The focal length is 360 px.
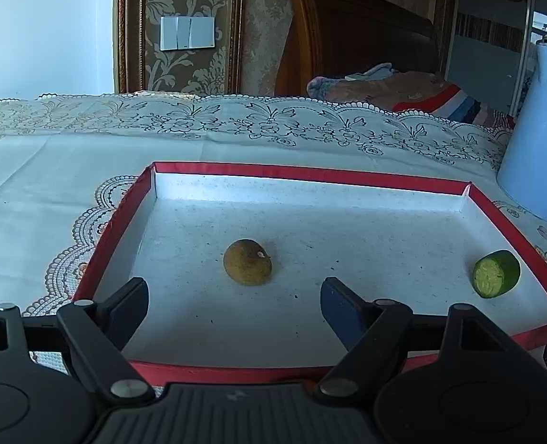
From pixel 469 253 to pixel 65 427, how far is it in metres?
0.314

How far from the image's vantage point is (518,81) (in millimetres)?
2699

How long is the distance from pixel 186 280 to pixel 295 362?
0.287 ft

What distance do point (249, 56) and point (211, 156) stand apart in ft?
2.769

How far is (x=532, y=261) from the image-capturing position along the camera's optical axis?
0.236 metres

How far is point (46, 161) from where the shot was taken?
33.0cm

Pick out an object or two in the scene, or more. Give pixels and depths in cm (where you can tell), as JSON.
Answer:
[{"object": "small round brown fruit", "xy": [247, 263], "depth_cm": 21.2}, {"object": "cream lace-patterned tablecloth", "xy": [1, 185]}]

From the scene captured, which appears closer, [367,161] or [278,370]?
[278,370]

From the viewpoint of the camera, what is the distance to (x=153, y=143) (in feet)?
1.289

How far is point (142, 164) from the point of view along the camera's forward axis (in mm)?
349

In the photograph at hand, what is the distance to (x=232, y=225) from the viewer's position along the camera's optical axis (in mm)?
276

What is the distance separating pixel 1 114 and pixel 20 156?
229mm

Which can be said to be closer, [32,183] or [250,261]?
[250,261]

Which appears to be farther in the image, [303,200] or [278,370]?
[303,200]

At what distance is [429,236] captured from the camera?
0.294 m

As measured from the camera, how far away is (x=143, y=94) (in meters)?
0.559

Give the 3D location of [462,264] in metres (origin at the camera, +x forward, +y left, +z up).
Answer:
(0.265, -0.157, -0.037)

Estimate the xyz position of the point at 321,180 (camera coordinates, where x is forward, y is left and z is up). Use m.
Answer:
(0.307, -0.042, 0.035)
